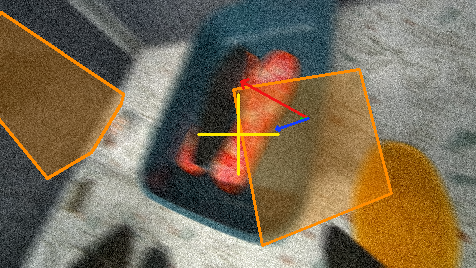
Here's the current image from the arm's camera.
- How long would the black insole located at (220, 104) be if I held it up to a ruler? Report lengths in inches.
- About 9.1 inches.
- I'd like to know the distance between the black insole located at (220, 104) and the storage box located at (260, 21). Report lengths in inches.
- About 6.6 inches.
